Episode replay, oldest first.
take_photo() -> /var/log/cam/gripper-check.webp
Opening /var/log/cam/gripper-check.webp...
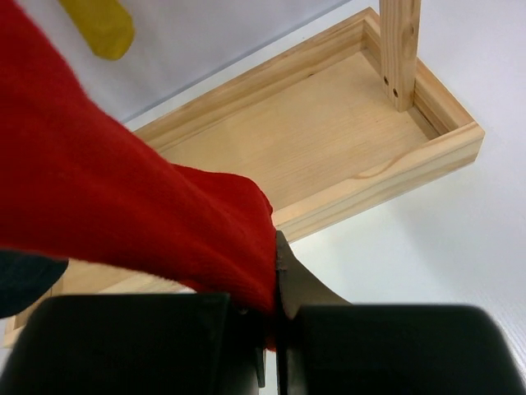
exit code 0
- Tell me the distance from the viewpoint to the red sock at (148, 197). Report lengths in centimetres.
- 6.4 cm
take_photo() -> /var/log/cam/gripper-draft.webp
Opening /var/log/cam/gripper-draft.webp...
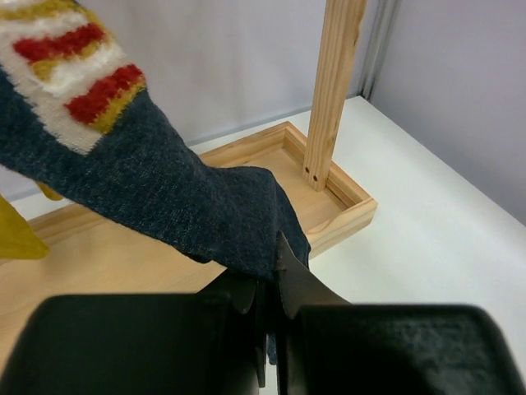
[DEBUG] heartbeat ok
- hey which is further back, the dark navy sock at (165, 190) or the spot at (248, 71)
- the spot at (248, 71)
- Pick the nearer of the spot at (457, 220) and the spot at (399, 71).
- the spot at (457, 220)
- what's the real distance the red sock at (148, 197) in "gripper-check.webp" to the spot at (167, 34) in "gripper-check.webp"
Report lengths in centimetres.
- 52.1 cm
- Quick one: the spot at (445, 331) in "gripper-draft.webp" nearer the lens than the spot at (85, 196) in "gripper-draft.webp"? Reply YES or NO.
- YES
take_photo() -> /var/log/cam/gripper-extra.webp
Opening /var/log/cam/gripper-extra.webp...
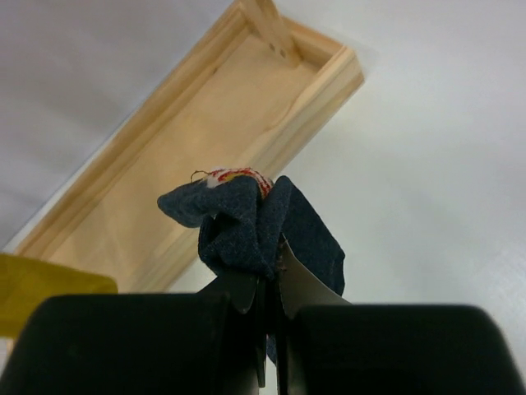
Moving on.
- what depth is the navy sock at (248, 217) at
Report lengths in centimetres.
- 10.8 cm
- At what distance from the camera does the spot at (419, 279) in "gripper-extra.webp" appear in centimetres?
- 27.5 cm
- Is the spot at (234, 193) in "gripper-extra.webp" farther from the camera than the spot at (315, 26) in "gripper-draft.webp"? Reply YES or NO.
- NO
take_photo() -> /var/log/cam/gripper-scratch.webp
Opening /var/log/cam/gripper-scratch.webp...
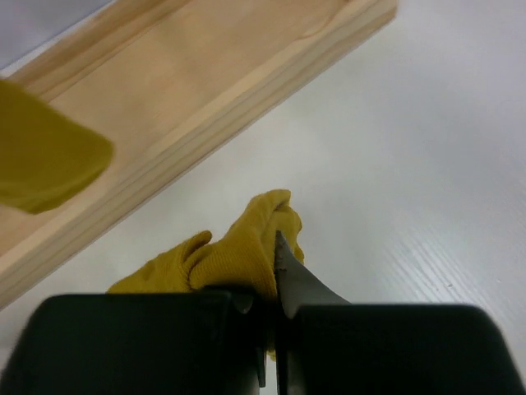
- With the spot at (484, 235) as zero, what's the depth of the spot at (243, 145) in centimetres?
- 7.9 cm
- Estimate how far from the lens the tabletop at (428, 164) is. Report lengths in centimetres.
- 30.6 cm
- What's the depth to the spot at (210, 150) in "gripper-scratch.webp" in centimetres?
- 35.5 cm
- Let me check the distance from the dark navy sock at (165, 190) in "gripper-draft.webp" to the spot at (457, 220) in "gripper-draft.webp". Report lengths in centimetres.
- 54.9 cm
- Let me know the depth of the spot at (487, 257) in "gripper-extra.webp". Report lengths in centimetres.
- 25.7 cm
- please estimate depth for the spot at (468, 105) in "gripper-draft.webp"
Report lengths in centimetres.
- 57.8 cm
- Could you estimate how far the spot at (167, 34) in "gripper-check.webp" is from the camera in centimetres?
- 49.8 cm
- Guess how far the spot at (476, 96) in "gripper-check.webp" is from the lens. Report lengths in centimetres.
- 36.7 cm
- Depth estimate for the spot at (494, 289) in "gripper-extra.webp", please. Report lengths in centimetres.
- 24.8 cm
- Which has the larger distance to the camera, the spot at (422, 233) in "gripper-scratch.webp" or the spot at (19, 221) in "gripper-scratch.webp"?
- the spot at (19, 221) in "gripper-scratch.webp"
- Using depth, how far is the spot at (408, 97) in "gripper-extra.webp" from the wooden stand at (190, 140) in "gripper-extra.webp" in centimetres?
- 29.6 cm
